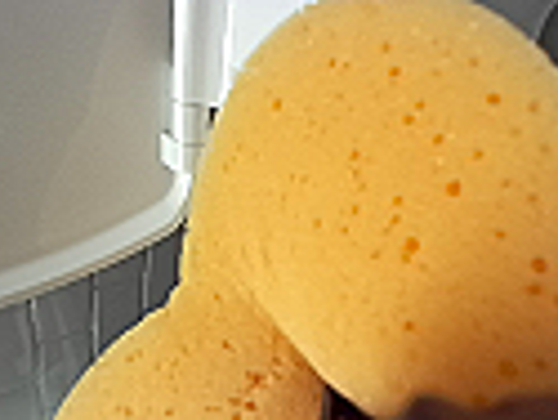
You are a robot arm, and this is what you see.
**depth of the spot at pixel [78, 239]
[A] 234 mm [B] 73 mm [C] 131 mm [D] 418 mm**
[A]

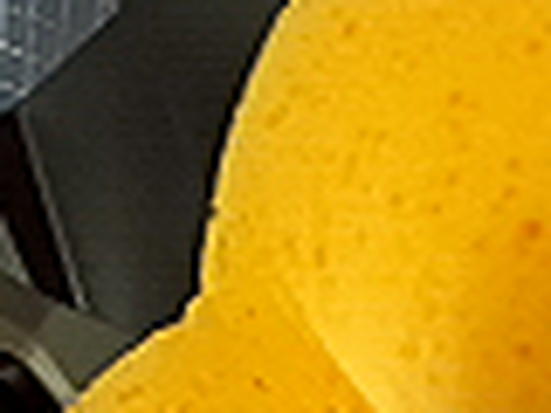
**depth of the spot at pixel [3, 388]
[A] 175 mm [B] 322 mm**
[B]

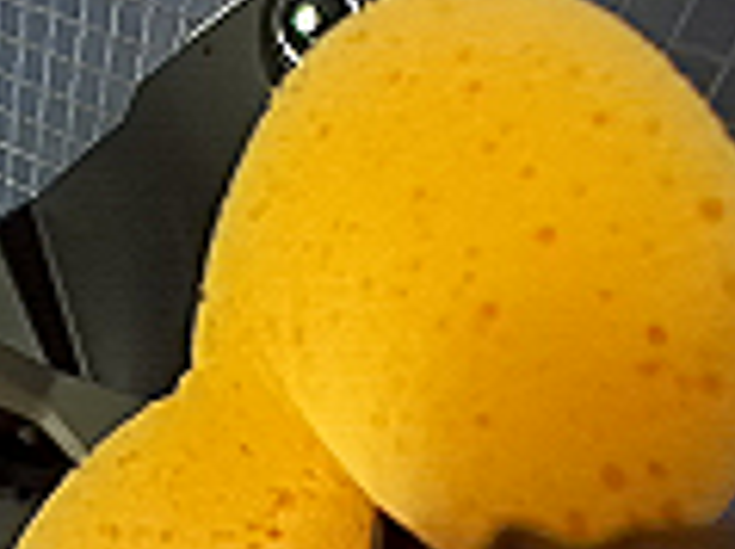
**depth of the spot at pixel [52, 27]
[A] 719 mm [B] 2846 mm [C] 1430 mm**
[A]

